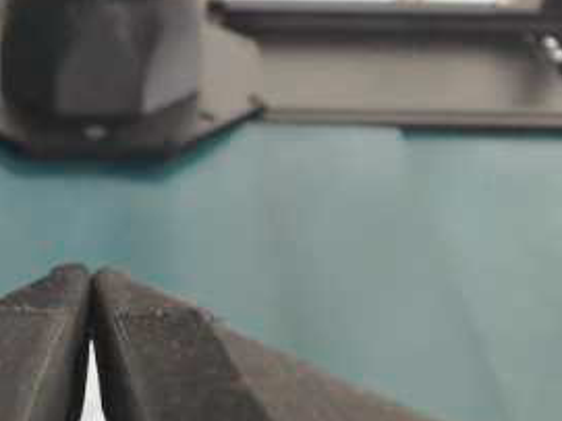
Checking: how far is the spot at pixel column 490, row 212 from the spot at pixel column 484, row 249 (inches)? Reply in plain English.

About 1.5 inches apart.

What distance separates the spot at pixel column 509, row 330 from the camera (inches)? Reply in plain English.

Approximately 24.2 inches.

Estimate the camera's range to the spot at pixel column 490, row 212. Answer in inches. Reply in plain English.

Close to 27.8 inches.

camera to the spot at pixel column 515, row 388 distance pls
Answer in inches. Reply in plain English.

Roughly 22.7 inches from the viewpoint.

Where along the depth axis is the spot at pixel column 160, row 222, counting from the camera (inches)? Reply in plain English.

About 26.0 inches.

